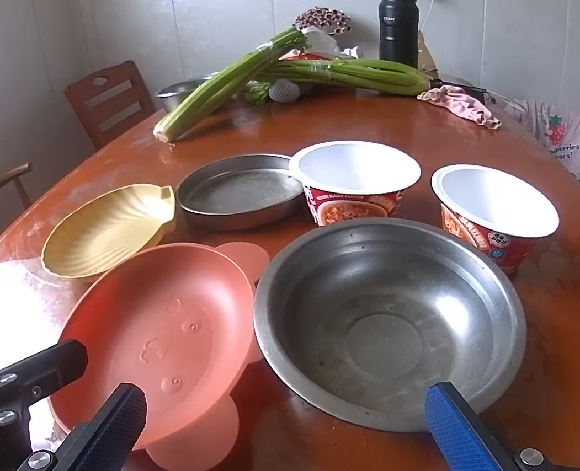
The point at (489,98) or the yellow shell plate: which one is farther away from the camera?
point at (489,98)

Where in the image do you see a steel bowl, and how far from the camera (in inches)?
(391,321), 8.0in

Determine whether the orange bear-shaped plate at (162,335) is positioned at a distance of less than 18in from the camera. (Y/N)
Y.

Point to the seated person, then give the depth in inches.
Not in the image.

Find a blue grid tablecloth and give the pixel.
Not visible.

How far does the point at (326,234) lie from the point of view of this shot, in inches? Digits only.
8.5

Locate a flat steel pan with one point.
(239,189)

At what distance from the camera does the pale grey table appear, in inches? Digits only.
No pale grey table in this image.

